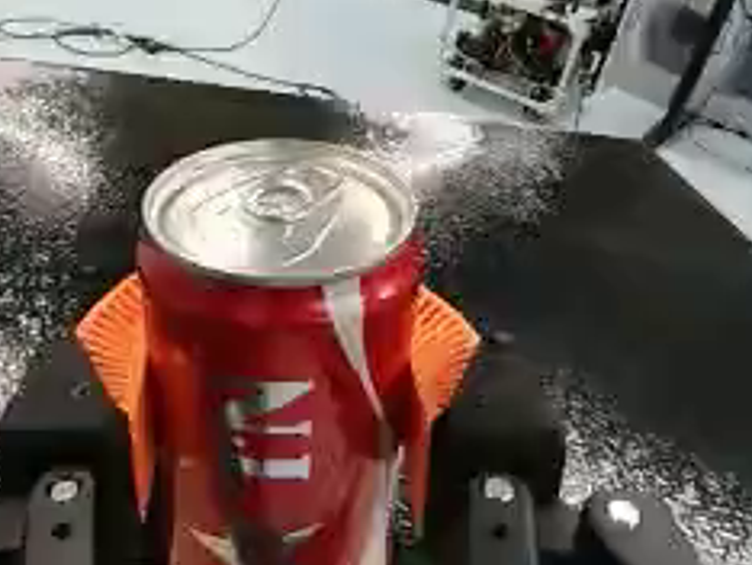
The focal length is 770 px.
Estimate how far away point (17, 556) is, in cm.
12.0
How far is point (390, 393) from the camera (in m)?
0.158
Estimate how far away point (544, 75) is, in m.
2.895
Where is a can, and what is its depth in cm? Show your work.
Pixel: (268, 441)
Endpoints: (152, 391), (412, 391)
Span in pixels = 412 - 152 = 260 px
Physical span ≈ 5.3 cm
Depth = focal length · physical span / span in pixels = 770 · 5.3 / 260 = 15.7 cm
